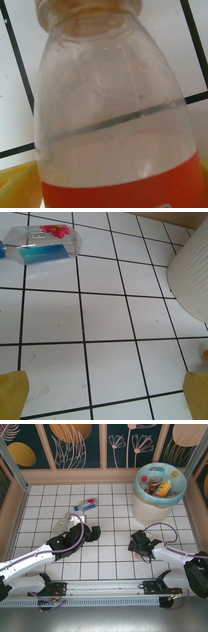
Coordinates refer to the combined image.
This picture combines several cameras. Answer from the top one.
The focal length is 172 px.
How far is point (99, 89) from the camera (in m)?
0.088
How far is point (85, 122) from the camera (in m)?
0.085
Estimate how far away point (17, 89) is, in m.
0.105
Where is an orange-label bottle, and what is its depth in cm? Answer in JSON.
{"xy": [118, 108], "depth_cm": 8.6}
